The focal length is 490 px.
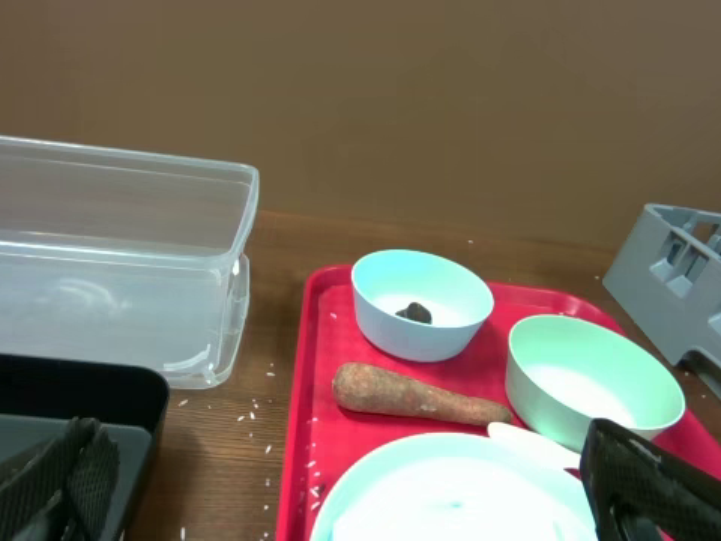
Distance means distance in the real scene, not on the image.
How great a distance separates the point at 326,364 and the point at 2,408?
8.23 inches

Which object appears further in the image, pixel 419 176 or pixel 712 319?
pixel 419 176

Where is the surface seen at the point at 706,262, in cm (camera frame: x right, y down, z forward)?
(31.0, -0.7, 44.0)

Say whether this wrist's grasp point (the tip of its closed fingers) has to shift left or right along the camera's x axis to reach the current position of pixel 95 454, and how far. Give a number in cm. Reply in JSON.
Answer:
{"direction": "left", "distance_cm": 4.5}

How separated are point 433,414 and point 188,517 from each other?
0.16 m

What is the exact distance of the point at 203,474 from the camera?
0.28 m

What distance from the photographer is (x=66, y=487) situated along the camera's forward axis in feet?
0.26

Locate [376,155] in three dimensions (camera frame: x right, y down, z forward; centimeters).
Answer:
(1.9, -13.9, 59.2)

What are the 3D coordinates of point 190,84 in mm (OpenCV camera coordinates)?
(-190, -207, 538)

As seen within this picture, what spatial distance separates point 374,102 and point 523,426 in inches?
15.12

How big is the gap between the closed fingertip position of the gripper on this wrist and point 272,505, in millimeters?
203

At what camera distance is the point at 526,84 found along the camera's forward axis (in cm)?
56.4

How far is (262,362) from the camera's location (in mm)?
367

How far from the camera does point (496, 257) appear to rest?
1.953ft

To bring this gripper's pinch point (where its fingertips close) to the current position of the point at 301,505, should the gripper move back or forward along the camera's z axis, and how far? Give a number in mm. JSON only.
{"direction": "forward", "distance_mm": 172}

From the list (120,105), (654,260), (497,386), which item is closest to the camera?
(497,386)

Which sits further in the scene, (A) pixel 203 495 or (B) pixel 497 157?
(B) pixel 497 157

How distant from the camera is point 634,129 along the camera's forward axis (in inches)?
23.60

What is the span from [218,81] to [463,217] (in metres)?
0.34

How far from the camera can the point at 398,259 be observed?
0.45m

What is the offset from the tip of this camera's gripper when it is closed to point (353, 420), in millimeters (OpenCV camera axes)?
(-1, 67, 233)

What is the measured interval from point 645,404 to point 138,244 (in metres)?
0.45

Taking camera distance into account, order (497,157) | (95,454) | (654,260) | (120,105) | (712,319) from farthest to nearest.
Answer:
1. (497,157)
2. (120,105)
3. (654,260)
4. (712,319)
5. (95,454)

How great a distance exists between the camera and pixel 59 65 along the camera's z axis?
1.697ft

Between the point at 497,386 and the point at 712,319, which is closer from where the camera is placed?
the point at 497,386

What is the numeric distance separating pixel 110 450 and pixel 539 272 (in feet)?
1.80

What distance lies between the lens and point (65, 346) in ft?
1.11
